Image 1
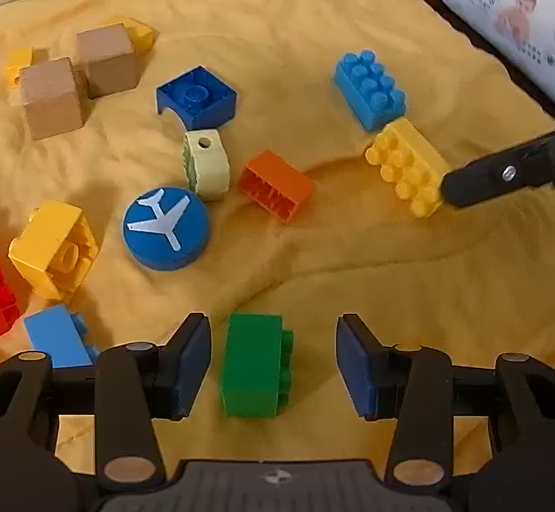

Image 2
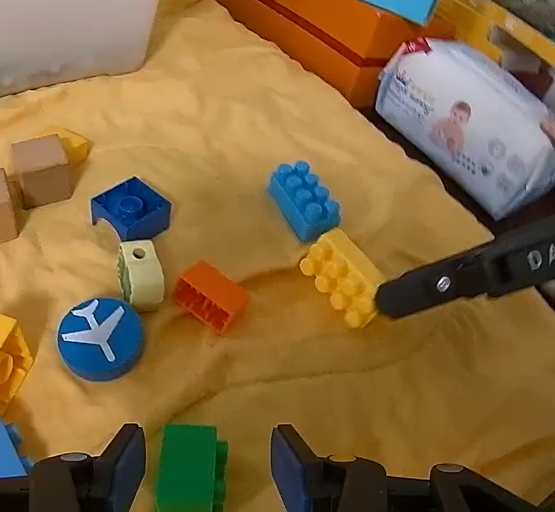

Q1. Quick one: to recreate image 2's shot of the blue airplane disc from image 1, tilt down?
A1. no

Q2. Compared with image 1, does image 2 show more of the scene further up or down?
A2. up

